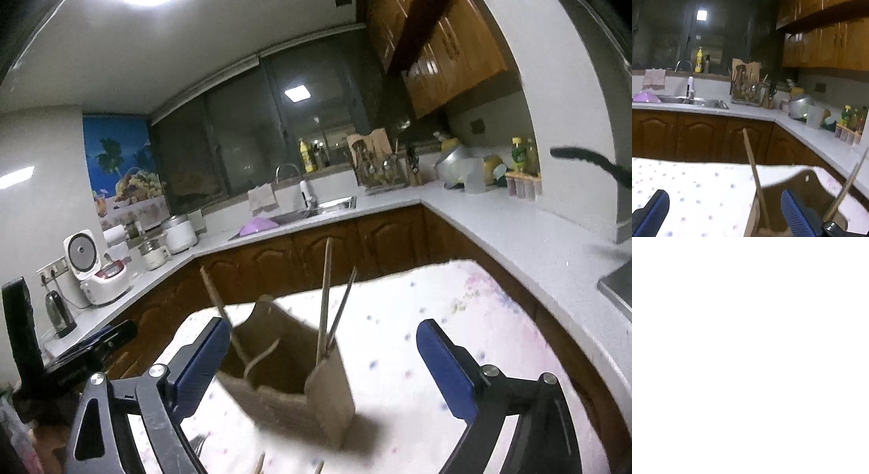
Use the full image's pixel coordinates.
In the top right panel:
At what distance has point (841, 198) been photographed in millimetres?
232

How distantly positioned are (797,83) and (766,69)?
0.432m

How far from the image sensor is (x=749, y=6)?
1769mm

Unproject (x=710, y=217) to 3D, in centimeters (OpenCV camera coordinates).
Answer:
(-8.1, 20.9, 32.6)

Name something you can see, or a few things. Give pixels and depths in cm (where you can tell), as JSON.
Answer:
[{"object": "dotted tablecloth", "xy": [689, 194], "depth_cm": 38.3}, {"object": "utensil rack", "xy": [746, 86], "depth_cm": 160.6}, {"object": "brown wooden utensil holder", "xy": [777, 231]}, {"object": "L-shaped kitchen counter", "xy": [681, 106], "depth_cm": 117.0}]

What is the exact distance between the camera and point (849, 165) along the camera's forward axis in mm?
648

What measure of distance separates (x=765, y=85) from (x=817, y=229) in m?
1.608

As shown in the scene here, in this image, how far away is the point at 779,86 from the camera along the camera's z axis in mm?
1907

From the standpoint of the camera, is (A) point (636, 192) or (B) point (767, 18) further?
(B) point (767, 18)

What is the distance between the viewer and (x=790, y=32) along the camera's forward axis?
1.736m

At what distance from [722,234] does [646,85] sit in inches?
64.25

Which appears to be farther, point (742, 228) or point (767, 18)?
point (767, 18)

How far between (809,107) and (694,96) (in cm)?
104.8

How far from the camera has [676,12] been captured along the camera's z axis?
157.7cm

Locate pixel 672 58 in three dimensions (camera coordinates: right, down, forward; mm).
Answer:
(-794, -668, 1667)

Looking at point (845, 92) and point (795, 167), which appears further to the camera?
point (845, 92)

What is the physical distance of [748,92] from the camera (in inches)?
63.74

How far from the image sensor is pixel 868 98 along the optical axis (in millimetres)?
1084
